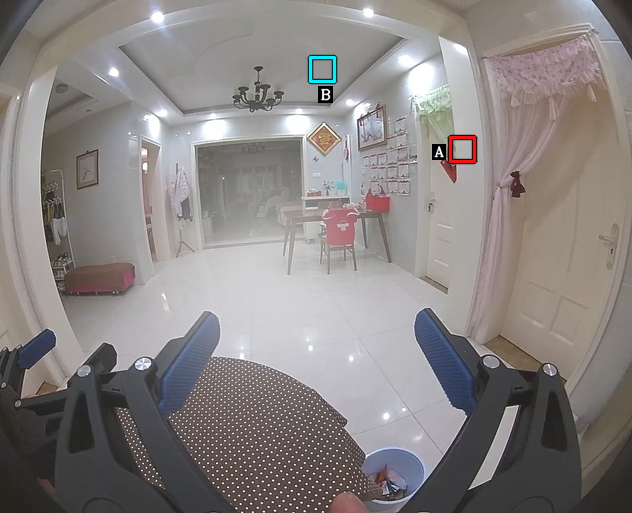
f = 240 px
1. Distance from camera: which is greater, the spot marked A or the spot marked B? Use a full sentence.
From the camera's viewpoint, the farther of the spot marked A and the spot marked B is the spot marked B.
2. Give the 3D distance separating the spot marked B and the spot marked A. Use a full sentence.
The straight-line distance between the spot marked B and the spot marked A is 2.33 m.
